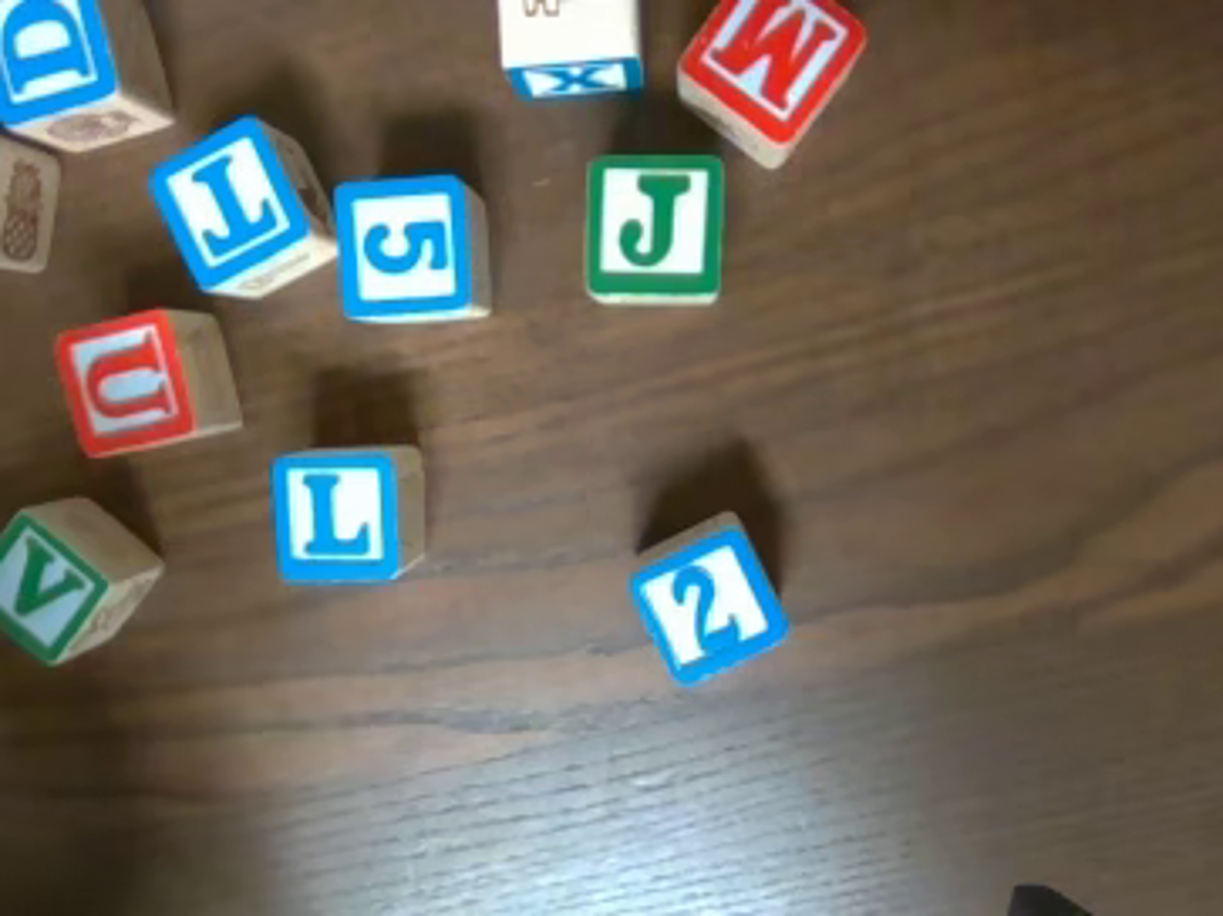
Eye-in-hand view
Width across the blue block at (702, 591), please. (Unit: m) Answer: 0.030 m
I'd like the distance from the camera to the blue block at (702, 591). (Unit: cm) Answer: 25.8 cm
